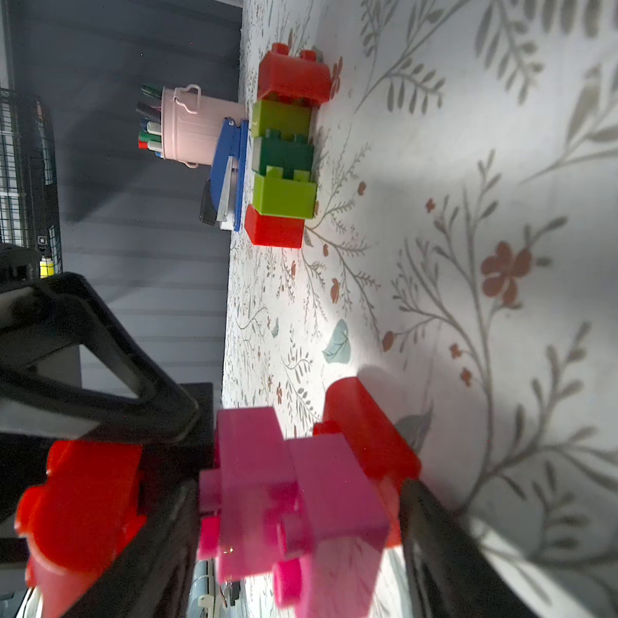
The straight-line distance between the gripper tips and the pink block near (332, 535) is 0.017 m.
